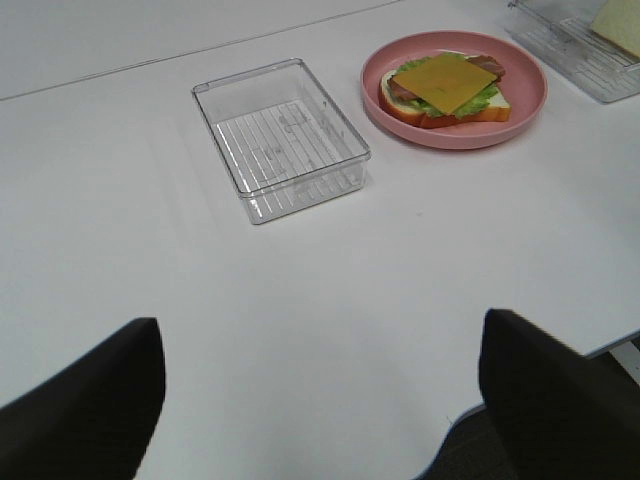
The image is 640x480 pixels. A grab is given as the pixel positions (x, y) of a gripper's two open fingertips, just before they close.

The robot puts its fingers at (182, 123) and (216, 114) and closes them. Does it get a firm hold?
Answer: No

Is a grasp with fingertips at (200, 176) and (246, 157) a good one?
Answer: Yes

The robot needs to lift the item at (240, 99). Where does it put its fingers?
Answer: [[201, 155], [231, 148]]

